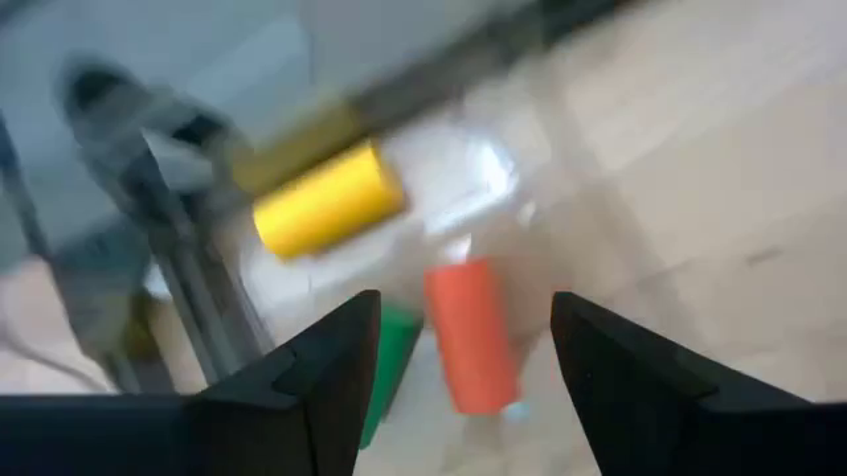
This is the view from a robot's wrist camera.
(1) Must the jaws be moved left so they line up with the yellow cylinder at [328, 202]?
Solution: yes
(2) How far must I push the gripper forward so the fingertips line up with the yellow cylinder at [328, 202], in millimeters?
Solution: About 72 millimeters along the axis.
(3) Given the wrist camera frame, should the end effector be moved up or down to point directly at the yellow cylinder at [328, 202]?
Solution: Looks like up.
